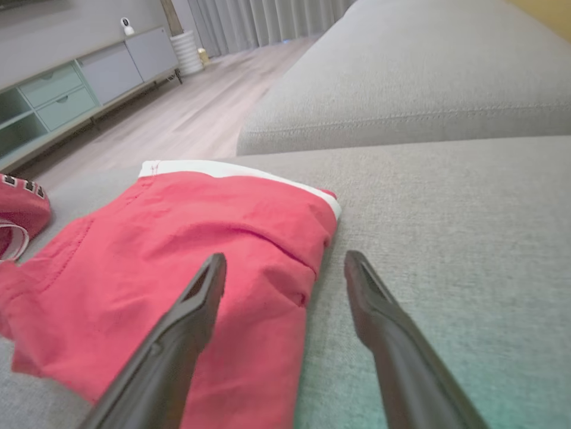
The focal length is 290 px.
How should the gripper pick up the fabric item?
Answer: Pinch a raised fold or edge of the fabric between the fingers and lift it gently so that it doesn't snag.
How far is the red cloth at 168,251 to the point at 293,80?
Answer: 52.6 cm
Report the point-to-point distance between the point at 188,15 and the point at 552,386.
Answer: 422.7 cm
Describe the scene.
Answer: A gripper with two dark fingers is over a gray sofa, where a red piece of fabric with a white band lies, with another red item at the left edge. Behind the sofa is a living room with a wood-look floor, a low cabinet with gray and pale green fronts, and a white ribbed plant pot near gray curtains.
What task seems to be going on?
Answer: The gripper seems to be about to handle or fold a red garment lying on a sofa.
